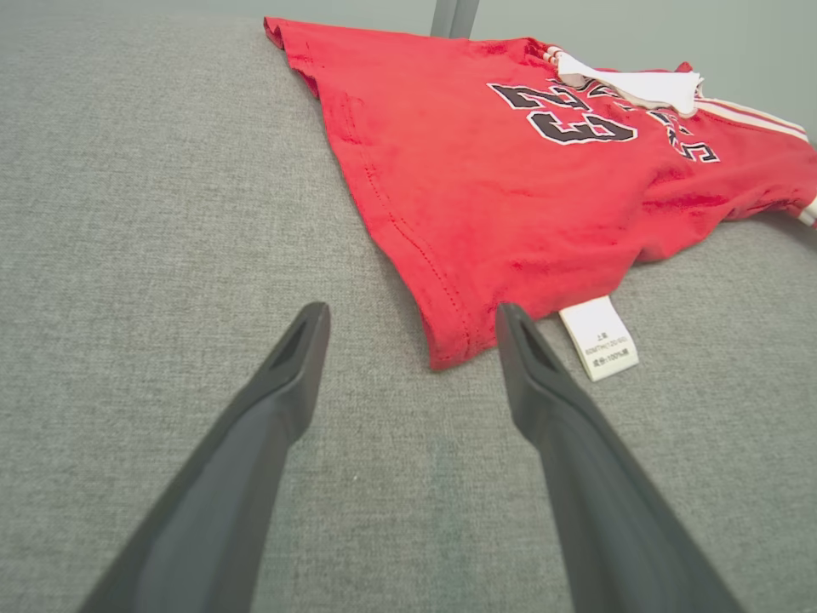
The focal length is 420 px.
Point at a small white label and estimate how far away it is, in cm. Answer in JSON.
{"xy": [602, 339], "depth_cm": 16.8}
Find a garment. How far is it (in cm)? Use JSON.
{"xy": [530, 184], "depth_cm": 23.1}
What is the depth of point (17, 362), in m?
0.128
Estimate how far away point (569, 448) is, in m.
0.069
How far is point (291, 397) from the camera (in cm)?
8.0
